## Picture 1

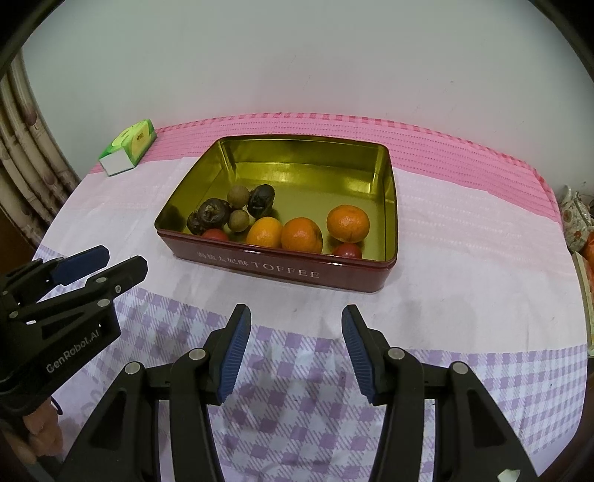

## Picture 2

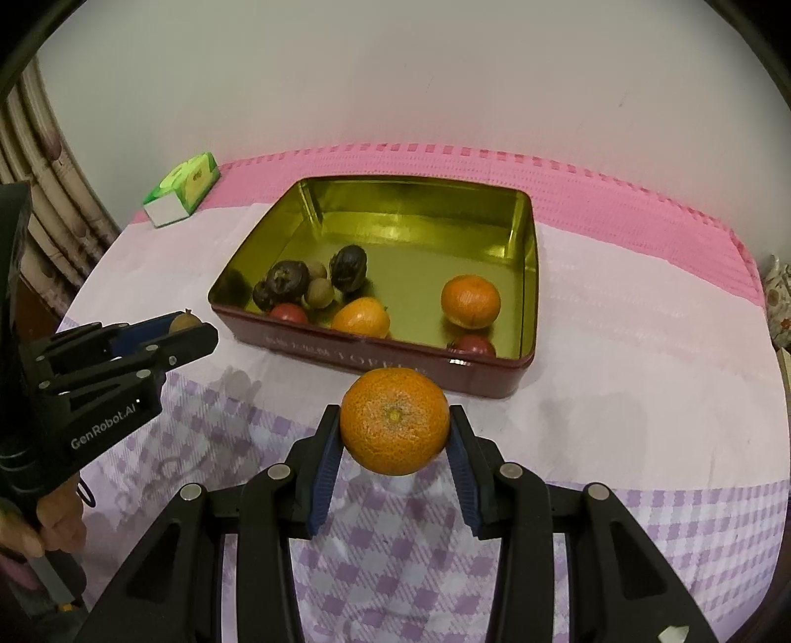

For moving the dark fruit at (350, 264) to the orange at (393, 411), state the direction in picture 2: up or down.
down
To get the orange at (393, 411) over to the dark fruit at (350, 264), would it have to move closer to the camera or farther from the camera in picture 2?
farther
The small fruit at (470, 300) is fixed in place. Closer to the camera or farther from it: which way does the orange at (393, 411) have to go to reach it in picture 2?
farther
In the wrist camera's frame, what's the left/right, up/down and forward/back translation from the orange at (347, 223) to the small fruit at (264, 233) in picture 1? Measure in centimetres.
7.6 to the left, 0.9 down, 0.1 forward
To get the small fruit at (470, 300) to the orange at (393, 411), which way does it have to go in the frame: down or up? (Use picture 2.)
down
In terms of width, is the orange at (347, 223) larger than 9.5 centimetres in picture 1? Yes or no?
no
